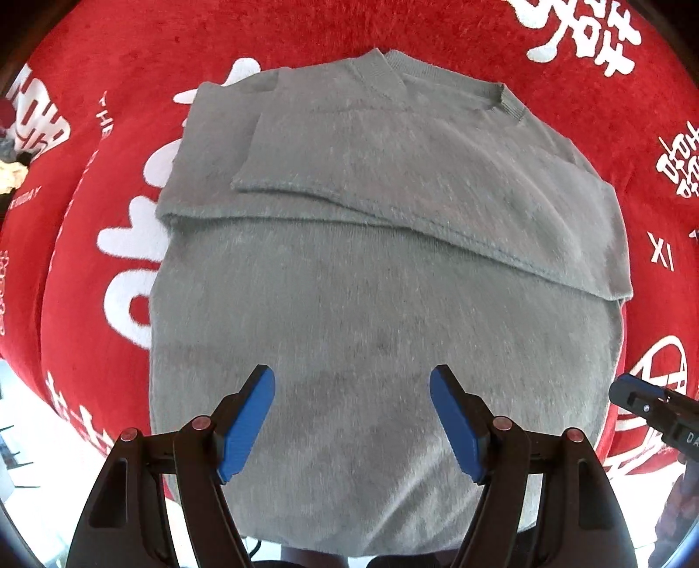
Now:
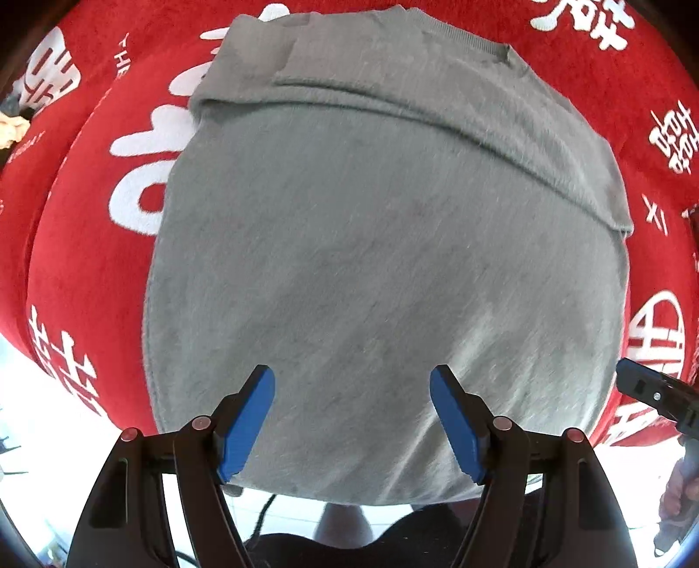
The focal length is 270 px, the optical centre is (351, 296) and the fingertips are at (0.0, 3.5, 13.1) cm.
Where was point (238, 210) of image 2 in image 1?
[216, 340]
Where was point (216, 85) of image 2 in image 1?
[178, 190]
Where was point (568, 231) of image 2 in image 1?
[555, 322]
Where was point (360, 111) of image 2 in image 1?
[323, 224]
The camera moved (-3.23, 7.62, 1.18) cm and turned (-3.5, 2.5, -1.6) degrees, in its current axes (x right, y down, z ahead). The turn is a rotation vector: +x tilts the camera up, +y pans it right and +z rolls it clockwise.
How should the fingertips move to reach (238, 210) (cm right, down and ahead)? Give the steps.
Same point in image 1: (216, 340)
Lens distortion: too large to triangulate
Depth ≈ 16.2 cm
Right of the camera ≈ -7.5 cm
Down from the camera ≈ -5.8 cm
From the fingertips = (right, down, depth) - fingertips = (-7.5, -5.8, 16.2) - (0.0, 3.5, 13.1) = (-7.5, -9.3, 3.1) cm
Between the fingers? no
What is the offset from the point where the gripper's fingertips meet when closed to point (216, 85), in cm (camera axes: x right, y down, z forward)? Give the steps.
Same point in image 1: (178, 190)
Lens distortion: too large to triangulate
Depth ≈ 15.6 cm
Right of the camera ≈ -11.6 cm
Down from the camera ≈ -18.1 cm
From the fingertips = (right, down, depth) - fingertips = (-11.6, -18.1, 15.6) - (0.0, 3.5, 13.1) = (-11.6, -21.6, 2.5) cm
Between the fingers? no
